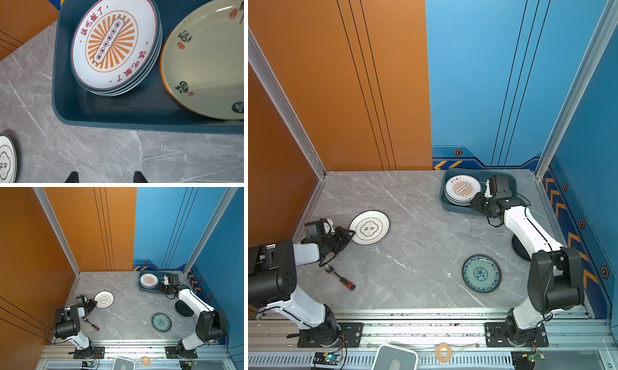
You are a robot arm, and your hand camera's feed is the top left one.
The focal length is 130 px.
Prompt: how far left right up down to get on the orange-sunburst plate at (115, 40)
Response: right 2.1 cm and up 7.5 cm

Prompt: How far are the fingers' ends from the cream plate at (226, 56)?
Response: ~21.6 cm

Prompt: From the camera, how far is the dark teal plastic bin at (125, 125)?
Response: ~17.2 cm

Prompt: left or right of the gripper, the dark teal plastic bin at (125, 125)?
Response: right

Prompt: From the tips of the fingers, how far forward along the approach axis is the orange-sunburst plate at (115, 40)?
Response: ~19.9 cm

